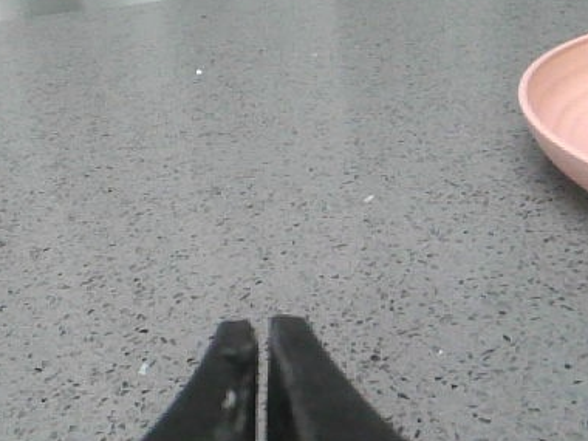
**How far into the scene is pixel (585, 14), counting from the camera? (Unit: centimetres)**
Pixel (585, 14) sits about 49.4 cm away.

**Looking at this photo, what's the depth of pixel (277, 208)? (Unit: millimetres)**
Its depth is about 308 mm.

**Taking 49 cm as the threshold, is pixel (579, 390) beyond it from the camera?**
no

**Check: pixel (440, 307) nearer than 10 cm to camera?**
no

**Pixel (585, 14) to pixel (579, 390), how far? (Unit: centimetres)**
It comes to 35.3 cm.

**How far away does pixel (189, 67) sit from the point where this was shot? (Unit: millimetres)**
The camera is 481 mm from pixel (189, 67).

